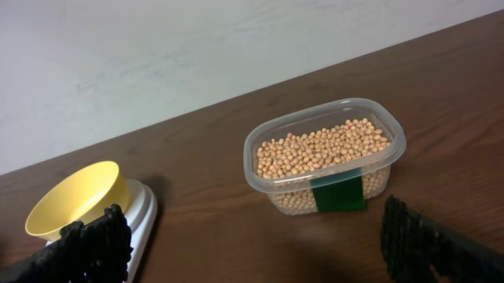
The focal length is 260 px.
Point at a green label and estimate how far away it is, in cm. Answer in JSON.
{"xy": [339, 196], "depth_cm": 25.0}
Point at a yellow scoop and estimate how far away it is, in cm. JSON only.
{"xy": [93, 189], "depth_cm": 36.7}
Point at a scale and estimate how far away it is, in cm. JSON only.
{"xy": [140, 212], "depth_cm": 33.3}
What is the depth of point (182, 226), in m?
0.333
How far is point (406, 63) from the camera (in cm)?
48.3
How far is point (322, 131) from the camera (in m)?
0.308
